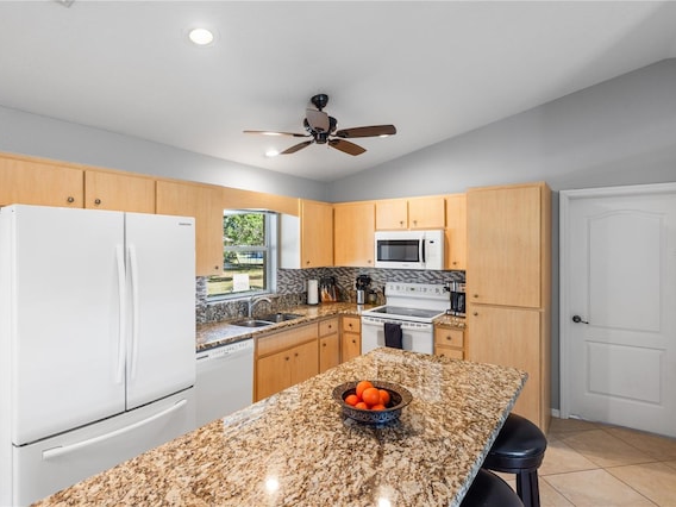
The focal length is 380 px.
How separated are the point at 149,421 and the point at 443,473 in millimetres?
1837

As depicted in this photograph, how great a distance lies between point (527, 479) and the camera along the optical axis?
1699 mm

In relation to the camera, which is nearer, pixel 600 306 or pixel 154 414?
pixel 154 414

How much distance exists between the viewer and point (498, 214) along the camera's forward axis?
3.33 metres

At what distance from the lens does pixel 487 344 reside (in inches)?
134

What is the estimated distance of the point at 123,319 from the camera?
2.09 m

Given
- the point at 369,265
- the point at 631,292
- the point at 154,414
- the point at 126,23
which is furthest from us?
the point at 369,265

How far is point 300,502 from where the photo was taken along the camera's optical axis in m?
0.98

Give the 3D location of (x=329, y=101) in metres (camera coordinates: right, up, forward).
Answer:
(-0.07, 1.20, 2.99)

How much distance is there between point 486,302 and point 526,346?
48 cm

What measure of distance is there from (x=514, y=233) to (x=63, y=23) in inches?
130

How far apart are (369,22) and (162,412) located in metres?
2.61

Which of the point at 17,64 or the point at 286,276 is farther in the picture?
the point at 286,276

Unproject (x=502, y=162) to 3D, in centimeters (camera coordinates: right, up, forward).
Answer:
(170, 94, 392)

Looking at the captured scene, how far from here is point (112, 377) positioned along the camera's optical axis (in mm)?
2064

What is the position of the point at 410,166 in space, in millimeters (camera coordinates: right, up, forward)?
(853, 1037, 4486)

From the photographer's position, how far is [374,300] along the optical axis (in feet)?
15.6

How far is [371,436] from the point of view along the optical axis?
1346 millimetres

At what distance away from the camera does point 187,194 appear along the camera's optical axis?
3.03 m

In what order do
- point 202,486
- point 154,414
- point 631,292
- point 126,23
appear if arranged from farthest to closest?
point 631,292 > point 154,414 > point 126,23 > point 202,486

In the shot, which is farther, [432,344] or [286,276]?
[286,276]

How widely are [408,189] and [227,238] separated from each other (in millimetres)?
2154

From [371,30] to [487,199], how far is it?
183 cm
